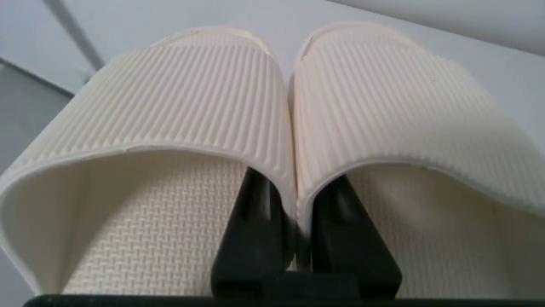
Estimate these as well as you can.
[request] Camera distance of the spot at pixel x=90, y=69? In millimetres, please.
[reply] approximately 770 millimetres
